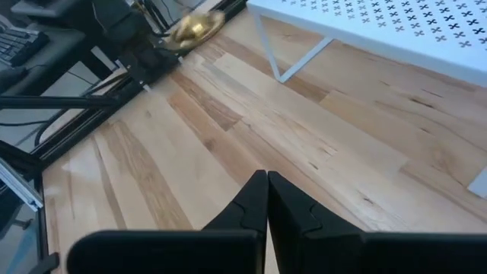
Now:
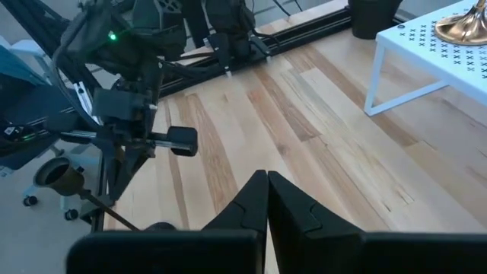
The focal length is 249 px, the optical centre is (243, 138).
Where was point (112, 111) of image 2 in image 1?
moved
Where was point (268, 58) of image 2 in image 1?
[180, 58]
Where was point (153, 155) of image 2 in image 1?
moved
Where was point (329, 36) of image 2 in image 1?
[233, 18]
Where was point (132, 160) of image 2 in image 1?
moved
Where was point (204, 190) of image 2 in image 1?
[145, 214]
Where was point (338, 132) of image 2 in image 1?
[258, 109]
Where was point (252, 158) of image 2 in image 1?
[184, 164]
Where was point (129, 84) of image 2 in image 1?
moved
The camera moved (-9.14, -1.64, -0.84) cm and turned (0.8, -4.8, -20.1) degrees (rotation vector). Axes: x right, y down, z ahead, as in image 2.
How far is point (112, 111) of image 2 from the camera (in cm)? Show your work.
Match in image 1: it moved, so can't triangulate
Estimated depth ≈ 28.8 cm
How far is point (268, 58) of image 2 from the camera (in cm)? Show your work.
Match in image 1: (180, 58)
Lens distortion: small
Corrected for the turn = (180, 58) rotated by (-0.8, 4.8, 20.1) degrees = (232, 50)
Shift in x = 232 − 268 = -36 px
Pixels from centre = 232 − 243 = -11 px
Depth = (focal length × move right − pixels from centre × move ahead) ÷ shift = (249 × (-9.14) − (-11) × (-0.84)) ÷ (-36) = (-2275.86 − 9.24) ÷ (-36) = -2285.1 ÷ (-36) = 63.5 cm
